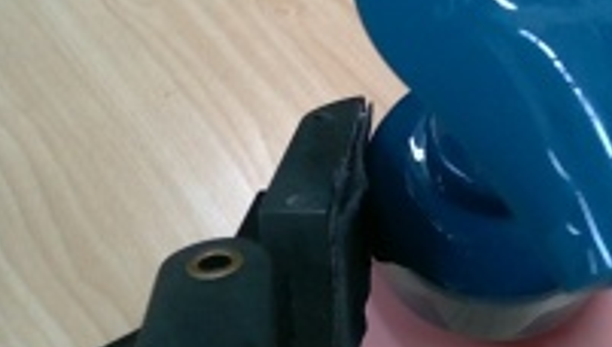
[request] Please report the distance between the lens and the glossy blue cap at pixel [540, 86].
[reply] 58 millimetres
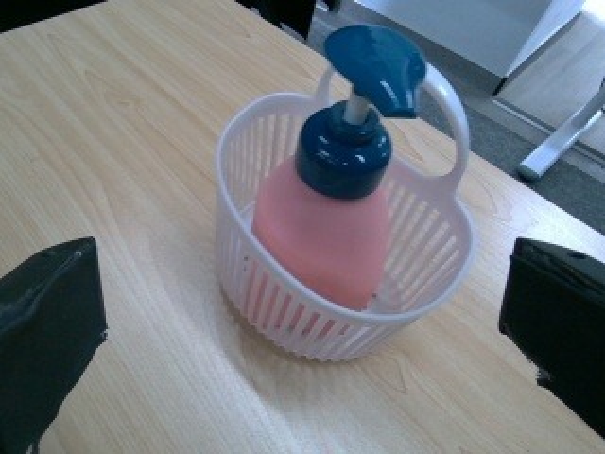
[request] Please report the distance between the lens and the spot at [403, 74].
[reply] 124 millimetres
